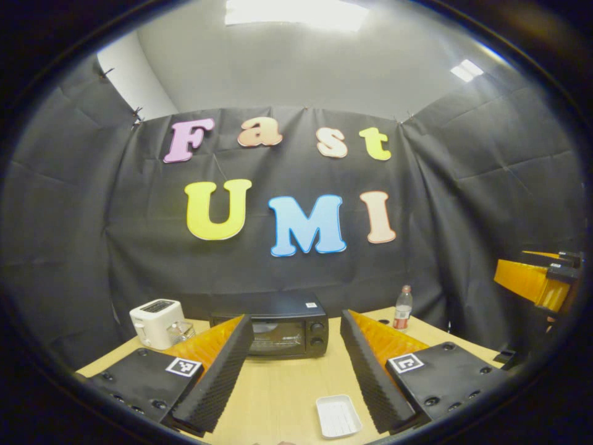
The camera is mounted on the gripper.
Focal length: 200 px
Question: what is distance of the electric oven at 273,332 to the camera
(Unit: mm) Leave out the unit.
Answer: 537

Question: what is distance of the spot at pixel 167,259 to the camera
(Unit: mm) Leave out the unit.
Answer: 863

Question: what is distance of the spot at pixel 363,212 to the camera
(Unit: mm) Leave out the unit.
Answer: 1110

